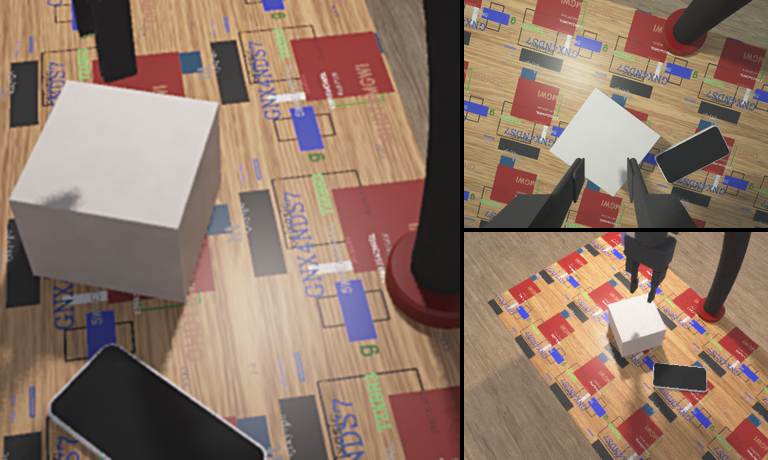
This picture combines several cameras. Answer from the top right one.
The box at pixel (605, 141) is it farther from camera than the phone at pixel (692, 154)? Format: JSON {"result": false}
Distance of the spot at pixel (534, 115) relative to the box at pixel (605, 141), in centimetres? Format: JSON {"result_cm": 19.4}
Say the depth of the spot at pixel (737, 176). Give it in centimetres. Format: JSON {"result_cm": 37.1}
